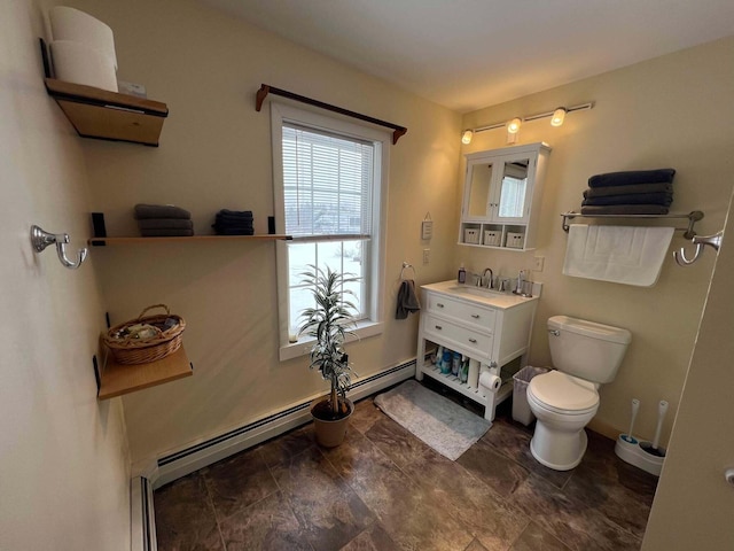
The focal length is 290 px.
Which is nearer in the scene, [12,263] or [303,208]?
[12,263]

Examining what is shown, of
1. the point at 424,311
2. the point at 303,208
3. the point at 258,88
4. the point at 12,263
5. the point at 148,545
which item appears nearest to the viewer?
the point at 12,263

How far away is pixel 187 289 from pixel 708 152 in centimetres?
290

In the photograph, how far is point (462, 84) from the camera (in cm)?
212

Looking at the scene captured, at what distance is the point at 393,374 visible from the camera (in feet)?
8.46

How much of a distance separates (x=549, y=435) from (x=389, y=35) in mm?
2493

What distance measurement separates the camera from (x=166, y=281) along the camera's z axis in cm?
147

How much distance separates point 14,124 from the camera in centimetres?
61

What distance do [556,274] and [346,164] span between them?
5.80 ft

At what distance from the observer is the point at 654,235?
1.67 metres

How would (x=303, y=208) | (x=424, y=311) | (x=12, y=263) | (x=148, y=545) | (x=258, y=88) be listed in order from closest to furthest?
(x=12, y=263) < (x=148, y=545) < (x=258, y=88) < (x=303, y=208) < (x=424, y=311)

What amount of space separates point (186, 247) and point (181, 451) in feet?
3.76

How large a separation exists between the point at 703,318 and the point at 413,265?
190cm

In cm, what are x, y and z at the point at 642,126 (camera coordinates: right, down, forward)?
(167, -90, 177)

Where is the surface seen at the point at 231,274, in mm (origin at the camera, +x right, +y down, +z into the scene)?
(-766, -3, 1646)

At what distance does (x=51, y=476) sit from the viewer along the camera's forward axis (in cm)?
56

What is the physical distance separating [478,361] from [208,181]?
7.02 ft

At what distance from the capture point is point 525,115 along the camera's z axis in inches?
89.4

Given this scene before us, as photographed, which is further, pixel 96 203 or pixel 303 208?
pixel 303 208

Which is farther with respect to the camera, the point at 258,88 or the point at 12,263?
the point at 258,88

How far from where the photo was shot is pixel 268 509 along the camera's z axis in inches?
58.5

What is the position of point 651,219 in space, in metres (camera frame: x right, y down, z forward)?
(1.73, -0.34, 1.77)

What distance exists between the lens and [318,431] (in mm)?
1855
